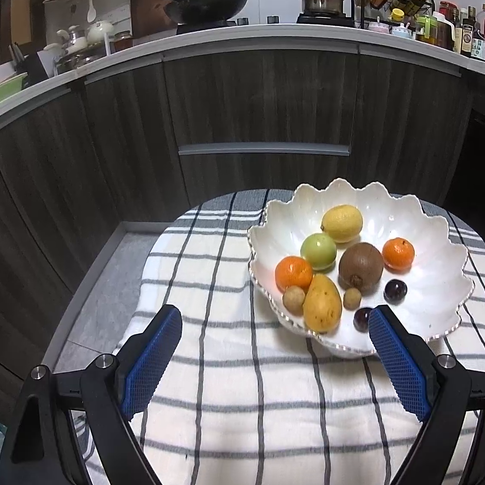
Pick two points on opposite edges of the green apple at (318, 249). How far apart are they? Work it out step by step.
Real span ≈ 5.3 cm
Opposite edges: (307, 236), (333, 267)
Span in the image = √((333 - 307)² + (267 - 236)²) = 40 px
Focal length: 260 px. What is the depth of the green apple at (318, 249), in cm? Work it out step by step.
Distance from the camera = focal length × real span / span in the image = 260 × 5.3 / 40 = 34.5 cm
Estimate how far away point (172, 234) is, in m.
0.418
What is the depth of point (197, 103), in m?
0.733
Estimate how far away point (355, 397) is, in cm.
22.4
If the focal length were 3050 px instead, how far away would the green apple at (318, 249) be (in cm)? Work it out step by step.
Distance from the camera = focal length × real span / span in the image = 3050 × 5.3 / 40 = 404.1 cm
